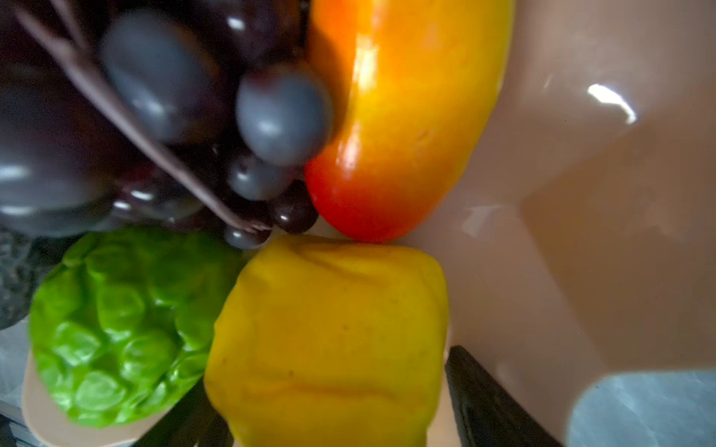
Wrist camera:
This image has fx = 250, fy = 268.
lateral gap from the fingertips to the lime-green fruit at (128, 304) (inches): 2.6 left
